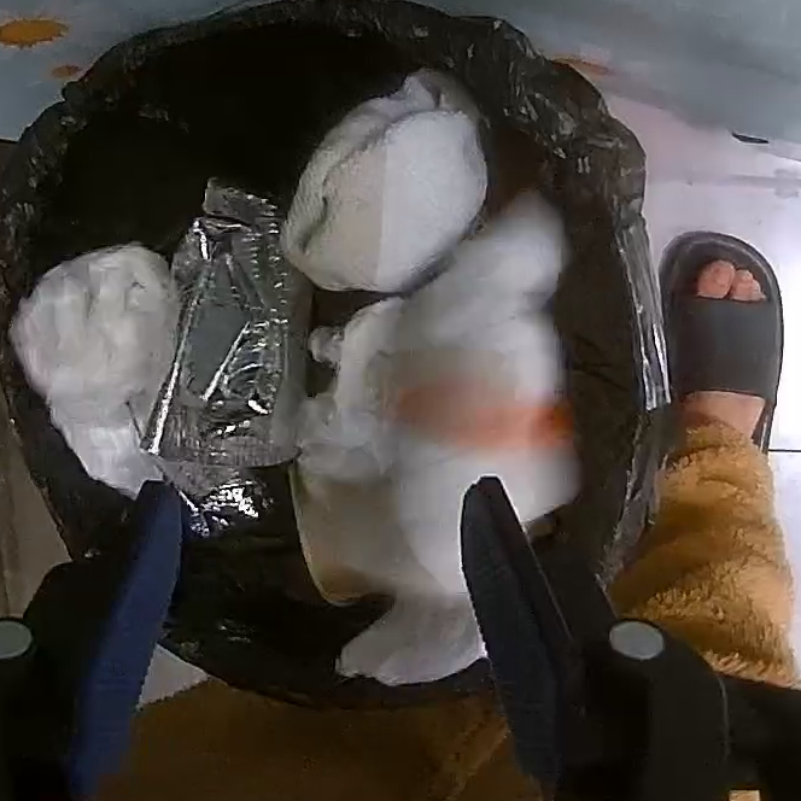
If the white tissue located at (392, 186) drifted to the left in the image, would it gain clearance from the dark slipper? yes
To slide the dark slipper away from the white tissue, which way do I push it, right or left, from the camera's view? right
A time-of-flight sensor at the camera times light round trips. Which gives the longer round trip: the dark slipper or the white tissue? the dark slipper
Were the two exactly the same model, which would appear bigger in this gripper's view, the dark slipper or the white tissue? the white tissue
